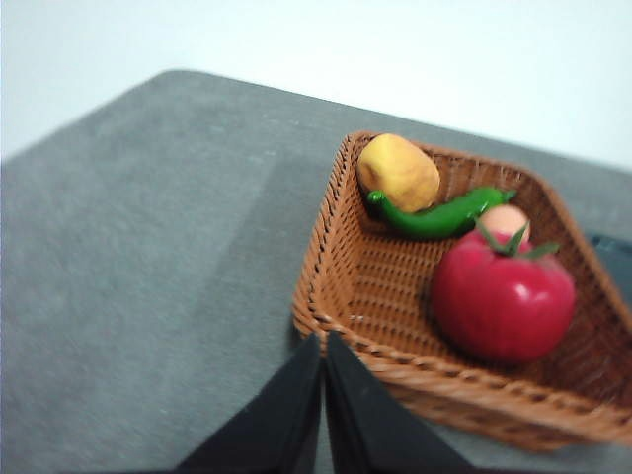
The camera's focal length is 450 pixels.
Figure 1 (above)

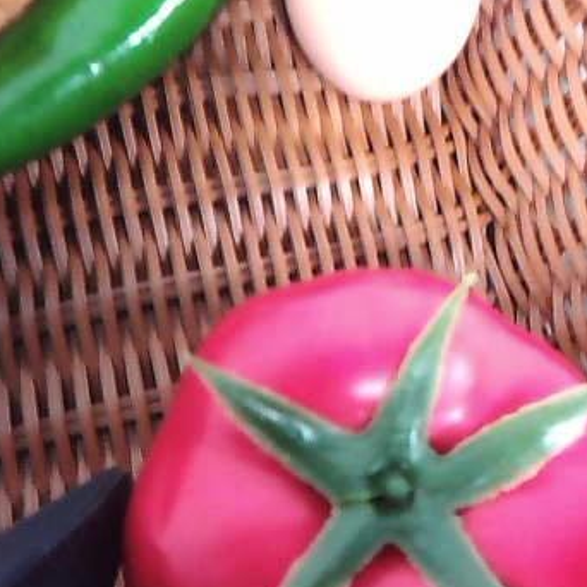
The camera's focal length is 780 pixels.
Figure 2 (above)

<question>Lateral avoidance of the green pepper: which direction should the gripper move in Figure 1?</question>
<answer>left</answer>
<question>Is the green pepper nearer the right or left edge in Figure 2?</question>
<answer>left</answer>
